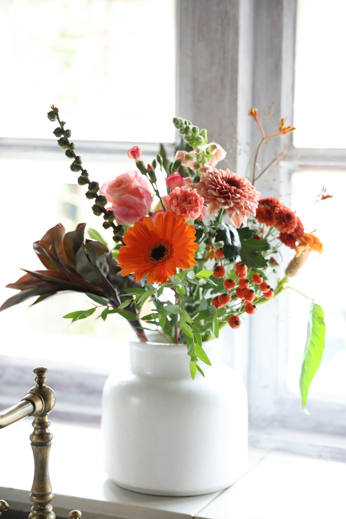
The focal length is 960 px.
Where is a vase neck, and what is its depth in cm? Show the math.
Pixel: (168, 358)
Endpoints: (129, 360), (220, 356)
Size in the image = sqrt((220 - 129)^2 + (360 - 356)^2) = 91 px
True size ≈ 12.1 cm
Distance = focal length * true size / size in the image = 960 * 12.1 / 91 = 127.6 cm
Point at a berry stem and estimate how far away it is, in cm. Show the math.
Pixel: (82, 169)
Endpoints: (54, 110), (115, 231)
Size in the image = sqrt((115 - 54)^2 + (231 - 110)^2) = 136 px
True size ≈ 17.4 cm
Distance = focal length * true size / size in the image = 960 * 17.4 / 136 = 122.8 cm
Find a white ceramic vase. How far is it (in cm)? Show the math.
Pixel: (173, 422)
Endpoints: (133, 341), (209, 492)
Size in the image = sqrt((209 - 133)^2 + (492 - 341)^2) = 169 px
True size ≈ 22.6 cm
Distance = focal length * true size / size in the image = 960 * 22.6 / 169 = 128.4 cm
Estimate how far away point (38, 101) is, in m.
1.651
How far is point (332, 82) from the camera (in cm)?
146.0
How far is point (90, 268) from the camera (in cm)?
122.1
